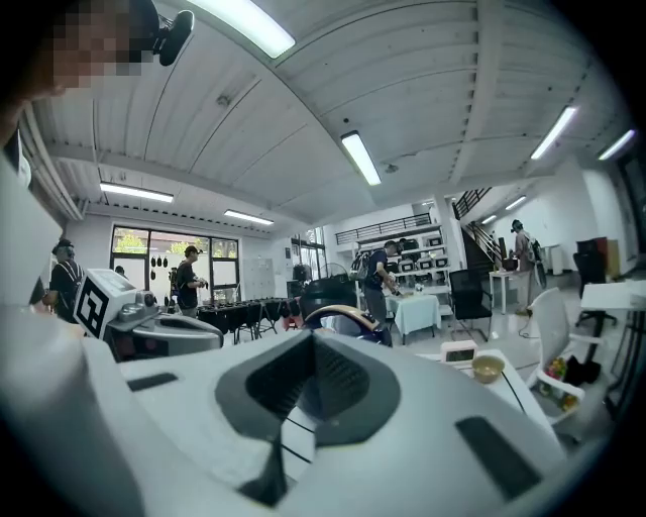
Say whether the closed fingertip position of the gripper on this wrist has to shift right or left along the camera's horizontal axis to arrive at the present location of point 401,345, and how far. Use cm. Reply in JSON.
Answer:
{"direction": "right", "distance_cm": 128.8}

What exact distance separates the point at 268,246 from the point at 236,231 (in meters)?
1.132

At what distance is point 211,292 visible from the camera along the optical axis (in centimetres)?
381.2

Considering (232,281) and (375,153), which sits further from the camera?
(232,281)

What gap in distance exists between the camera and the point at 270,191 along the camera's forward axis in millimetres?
2790

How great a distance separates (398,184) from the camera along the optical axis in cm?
281.2

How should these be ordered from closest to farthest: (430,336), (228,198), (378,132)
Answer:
1. (378,132)
2. (430,336)
3. (228,198)

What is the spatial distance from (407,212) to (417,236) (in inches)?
203.47

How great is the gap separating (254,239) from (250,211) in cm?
127.6

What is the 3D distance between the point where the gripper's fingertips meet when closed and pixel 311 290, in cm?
125.9

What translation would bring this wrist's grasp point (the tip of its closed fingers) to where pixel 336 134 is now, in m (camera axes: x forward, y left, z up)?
(1.513, -0.287, 1.627)

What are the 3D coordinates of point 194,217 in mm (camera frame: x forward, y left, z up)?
(3277, 3103, 1057)

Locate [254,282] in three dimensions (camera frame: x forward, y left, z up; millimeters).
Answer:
(4359, 1781, -710)

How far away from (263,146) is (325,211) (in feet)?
8.214

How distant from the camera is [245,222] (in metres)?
4.187

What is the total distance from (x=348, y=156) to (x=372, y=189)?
1.355m

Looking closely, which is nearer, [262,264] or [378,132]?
[378,132]

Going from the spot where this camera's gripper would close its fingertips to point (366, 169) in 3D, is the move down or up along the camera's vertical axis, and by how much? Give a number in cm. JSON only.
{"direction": "up", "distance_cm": 127.4}

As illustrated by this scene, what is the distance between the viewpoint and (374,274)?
2014mm

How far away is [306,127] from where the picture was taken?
1479mm

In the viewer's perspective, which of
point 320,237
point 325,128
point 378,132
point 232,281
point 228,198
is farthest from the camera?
point 320,237

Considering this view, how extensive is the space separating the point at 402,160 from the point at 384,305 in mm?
2358

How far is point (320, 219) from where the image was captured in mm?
4375

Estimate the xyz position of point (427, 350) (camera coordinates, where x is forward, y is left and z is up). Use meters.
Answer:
(1.579, -1.507, -1.236)

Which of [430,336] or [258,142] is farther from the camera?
[430,336]

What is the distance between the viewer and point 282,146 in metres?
1.739

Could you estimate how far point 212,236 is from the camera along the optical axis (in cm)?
396.9
